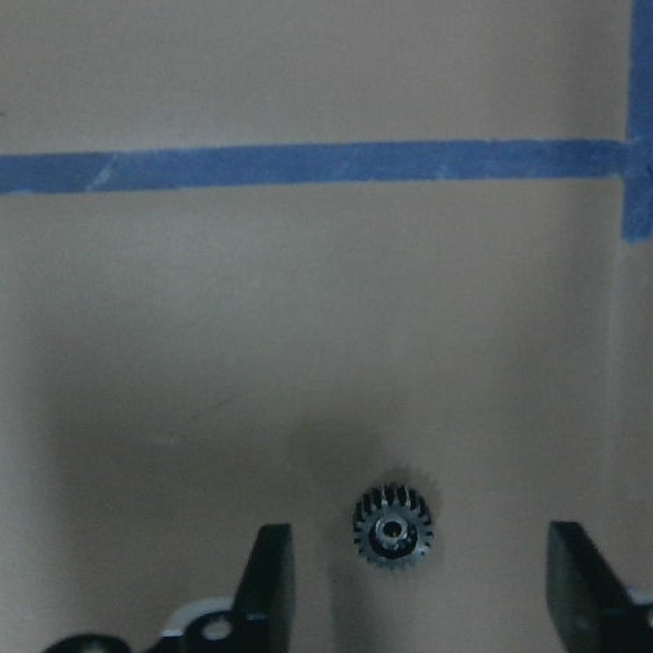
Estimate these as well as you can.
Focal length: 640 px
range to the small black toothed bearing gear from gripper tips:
2 centimetres
